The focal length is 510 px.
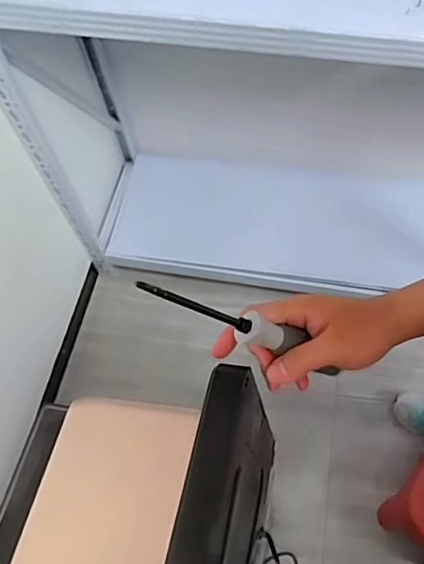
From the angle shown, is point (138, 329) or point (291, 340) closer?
point (291, 340)

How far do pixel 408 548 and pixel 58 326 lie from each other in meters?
1.169

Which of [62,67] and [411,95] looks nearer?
[62,67]

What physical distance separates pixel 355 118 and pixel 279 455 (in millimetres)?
1227

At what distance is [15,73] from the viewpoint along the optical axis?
120.8 cm

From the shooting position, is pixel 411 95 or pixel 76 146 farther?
pixel 411 95

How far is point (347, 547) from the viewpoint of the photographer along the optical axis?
4.193ft

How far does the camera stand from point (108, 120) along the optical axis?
5.648 feet

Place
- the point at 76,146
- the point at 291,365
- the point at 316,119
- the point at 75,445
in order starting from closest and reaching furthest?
1. the point at 291,365
2. the point at 75,445
3. the point at 76,146
4. the point at 316,119

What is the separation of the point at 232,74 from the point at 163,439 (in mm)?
1525

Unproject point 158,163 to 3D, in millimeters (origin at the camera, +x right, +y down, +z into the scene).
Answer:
(-178, -426, 1905)

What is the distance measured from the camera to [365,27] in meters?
1.288

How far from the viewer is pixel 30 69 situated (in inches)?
49.97

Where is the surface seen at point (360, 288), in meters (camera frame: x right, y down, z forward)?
(0.469, 0.022, 1.554)

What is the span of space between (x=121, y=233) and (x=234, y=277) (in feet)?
1.344

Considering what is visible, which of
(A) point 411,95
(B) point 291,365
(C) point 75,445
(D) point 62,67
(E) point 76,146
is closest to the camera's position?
(B) point 291,365

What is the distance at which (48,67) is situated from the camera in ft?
4.365

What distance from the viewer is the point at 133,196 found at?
73.99 inches

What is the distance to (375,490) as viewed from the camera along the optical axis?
1369 mm

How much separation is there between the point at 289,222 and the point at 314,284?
0.355 m

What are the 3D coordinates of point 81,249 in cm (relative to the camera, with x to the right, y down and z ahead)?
(-38.2, -9.7, 163.3)

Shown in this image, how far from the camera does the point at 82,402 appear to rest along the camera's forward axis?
452 mm

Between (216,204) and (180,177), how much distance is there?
15.8cm
